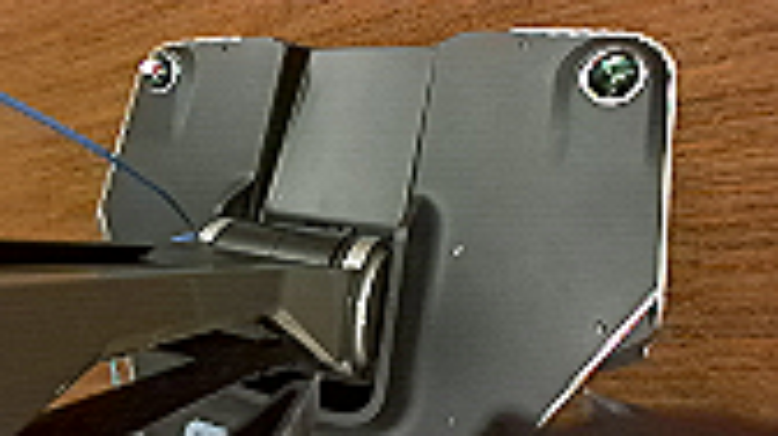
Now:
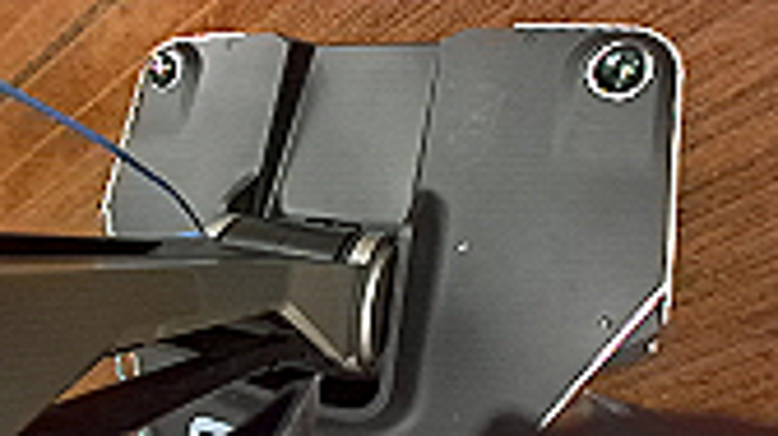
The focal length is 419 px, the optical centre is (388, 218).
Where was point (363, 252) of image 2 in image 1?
moved
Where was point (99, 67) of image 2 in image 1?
out of view
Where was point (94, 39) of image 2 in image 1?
out of view
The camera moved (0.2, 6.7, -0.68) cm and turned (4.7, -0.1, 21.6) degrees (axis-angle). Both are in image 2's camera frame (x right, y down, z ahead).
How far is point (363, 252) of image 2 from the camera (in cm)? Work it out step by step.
Match in image 1: it moved, so can't triangulate
Estimated depth ≈ 33.8 cm
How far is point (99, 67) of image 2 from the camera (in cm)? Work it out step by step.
Match in image 1: out of view, so can't triangulate
Estimated depth ≈ 94.6 cm
